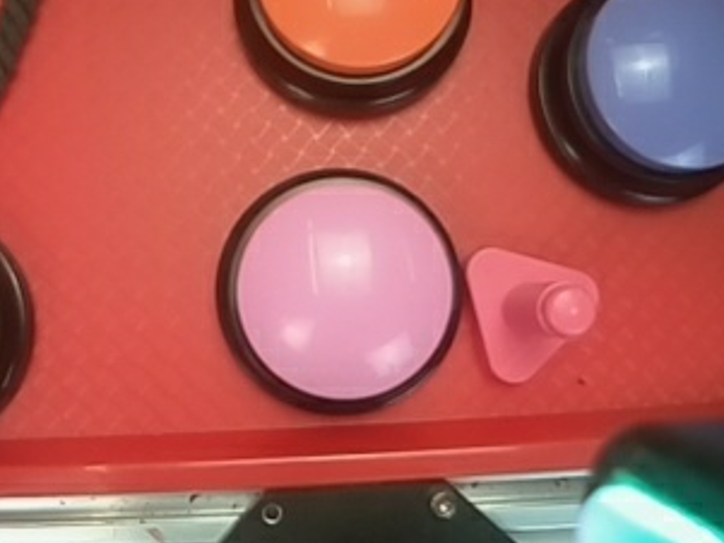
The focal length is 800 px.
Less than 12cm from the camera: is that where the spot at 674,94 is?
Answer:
No.
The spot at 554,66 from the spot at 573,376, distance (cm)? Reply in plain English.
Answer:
Approximately 11.3cm.
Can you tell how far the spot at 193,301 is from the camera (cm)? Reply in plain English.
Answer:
28.3cm, roughly.
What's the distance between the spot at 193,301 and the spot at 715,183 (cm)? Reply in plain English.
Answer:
They're about 19.5cm apart.
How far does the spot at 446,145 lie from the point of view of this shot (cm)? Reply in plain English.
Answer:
29.7cm, roughly.
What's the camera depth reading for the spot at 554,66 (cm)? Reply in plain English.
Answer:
It's roughly 28.9cm from the lens.
